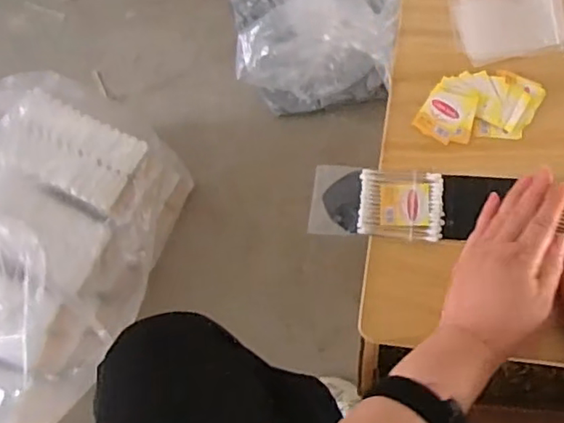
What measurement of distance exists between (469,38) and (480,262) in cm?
23.2

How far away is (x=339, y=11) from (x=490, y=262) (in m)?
0.668

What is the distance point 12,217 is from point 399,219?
0.656 meters

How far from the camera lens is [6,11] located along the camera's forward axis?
1.302 metres

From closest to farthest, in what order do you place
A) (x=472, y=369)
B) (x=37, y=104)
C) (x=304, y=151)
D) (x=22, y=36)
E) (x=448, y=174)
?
(x=472, y=369) < (x=448, y=174) < (x=37, y=104) < (x=304, y=151) < (x=22, y=36)

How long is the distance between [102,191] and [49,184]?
3.78 inches

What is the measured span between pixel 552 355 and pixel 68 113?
30.61 inches

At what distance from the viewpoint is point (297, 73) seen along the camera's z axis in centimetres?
103.4

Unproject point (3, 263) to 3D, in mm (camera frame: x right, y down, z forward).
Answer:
(-351, 67, 829)

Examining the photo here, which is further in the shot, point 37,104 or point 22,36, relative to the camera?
point 22,36

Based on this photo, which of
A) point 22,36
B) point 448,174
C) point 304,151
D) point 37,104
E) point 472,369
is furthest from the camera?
point 22,36

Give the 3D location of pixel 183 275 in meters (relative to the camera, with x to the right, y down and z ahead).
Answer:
(-0.161, 0.112, 1.062)

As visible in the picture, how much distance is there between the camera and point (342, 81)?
1021 millimetres

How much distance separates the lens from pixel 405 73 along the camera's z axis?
546 millimetres

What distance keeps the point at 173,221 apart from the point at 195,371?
1.669 ft

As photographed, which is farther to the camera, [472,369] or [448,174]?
[448,174]

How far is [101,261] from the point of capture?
0.918 meters

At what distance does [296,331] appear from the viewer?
1054 millimetres

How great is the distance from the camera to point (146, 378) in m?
0.577

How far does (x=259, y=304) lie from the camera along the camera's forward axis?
1.069 m

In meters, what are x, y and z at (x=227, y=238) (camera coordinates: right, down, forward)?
(-0.089, 0.049, 1.089)

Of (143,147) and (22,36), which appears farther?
(22,36)

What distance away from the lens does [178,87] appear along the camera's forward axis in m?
1.165
